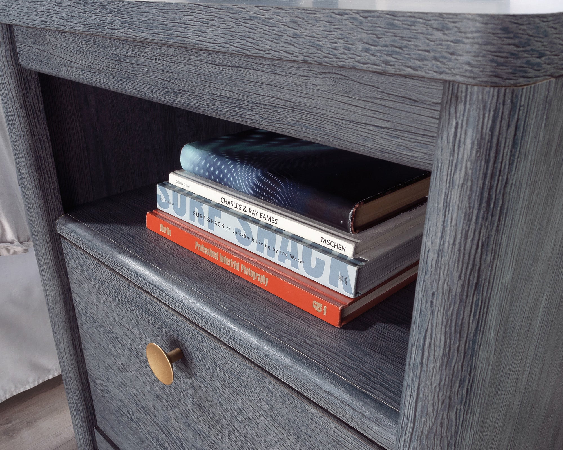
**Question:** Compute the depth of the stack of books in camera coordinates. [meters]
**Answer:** approximately 0.739 m

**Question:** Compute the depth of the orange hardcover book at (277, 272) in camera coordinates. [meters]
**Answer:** approximately 0.753 m

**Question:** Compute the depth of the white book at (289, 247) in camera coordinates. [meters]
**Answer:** approximately 0.743 m

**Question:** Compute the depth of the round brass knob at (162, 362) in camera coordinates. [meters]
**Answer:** approximately 0.788 m

